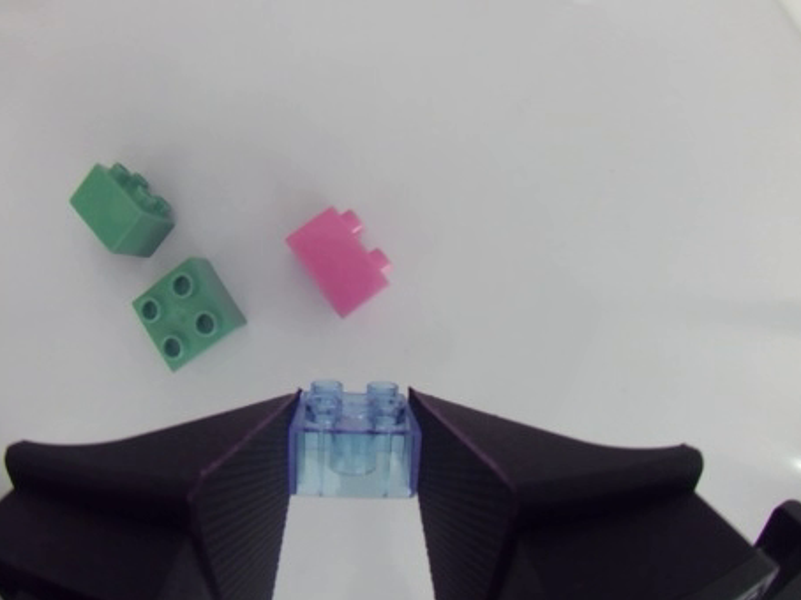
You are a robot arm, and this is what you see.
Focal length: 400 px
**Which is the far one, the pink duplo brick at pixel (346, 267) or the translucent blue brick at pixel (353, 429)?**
The pink duplo brick lies farther out.

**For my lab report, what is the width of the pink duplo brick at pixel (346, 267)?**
Around 1.8 centimetres across.

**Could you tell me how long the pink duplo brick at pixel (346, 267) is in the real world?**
3.0 centimetres or so.

